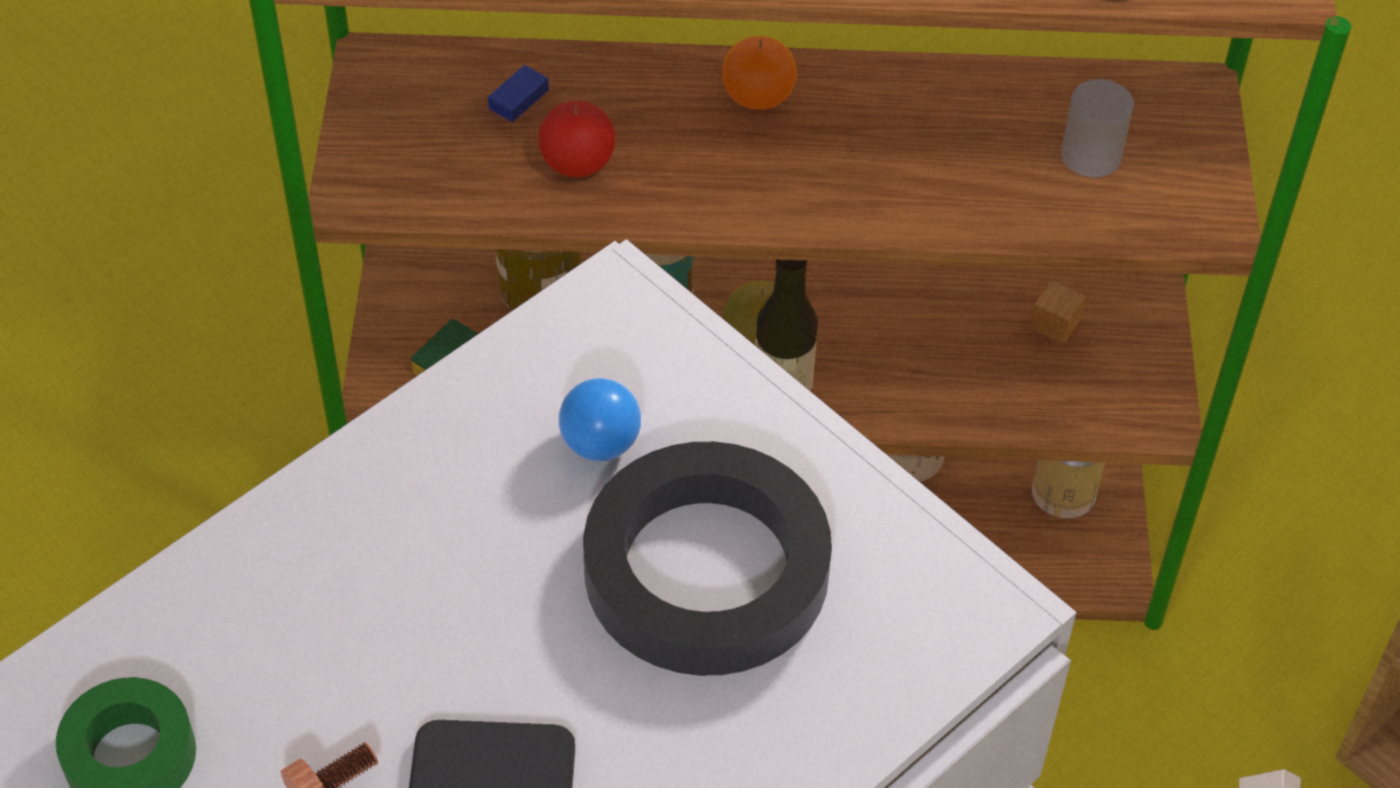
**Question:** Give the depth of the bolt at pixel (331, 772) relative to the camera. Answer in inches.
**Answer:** Roughly 40.4 in.

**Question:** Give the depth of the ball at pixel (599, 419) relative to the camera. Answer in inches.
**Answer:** Roughly 44.2 in.

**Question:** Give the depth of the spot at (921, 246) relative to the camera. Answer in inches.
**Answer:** Roughly 86.1 in.

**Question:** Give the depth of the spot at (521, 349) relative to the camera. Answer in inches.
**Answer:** Roughly 47.0 in.

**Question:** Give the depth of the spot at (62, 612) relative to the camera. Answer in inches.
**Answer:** Roughly 104.5 in.

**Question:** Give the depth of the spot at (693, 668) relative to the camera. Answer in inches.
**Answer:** Roughly 42.3 in.

